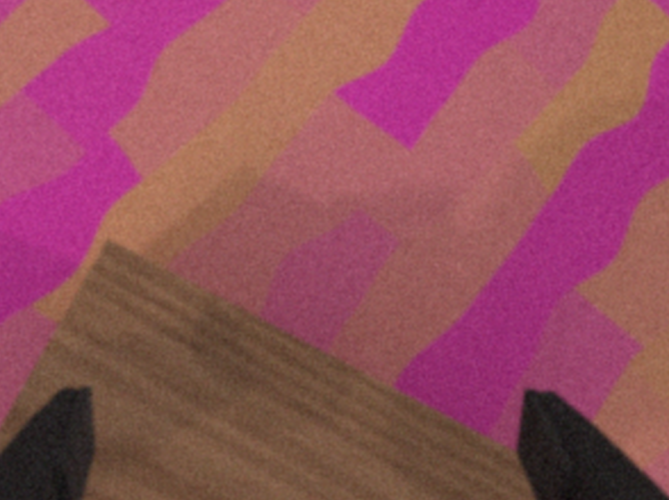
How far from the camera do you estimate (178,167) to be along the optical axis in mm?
257

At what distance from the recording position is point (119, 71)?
25.9cm

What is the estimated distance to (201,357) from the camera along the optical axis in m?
0.199

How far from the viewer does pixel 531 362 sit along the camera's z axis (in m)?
0.269

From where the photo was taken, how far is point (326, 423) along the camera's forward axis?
0.202 metres
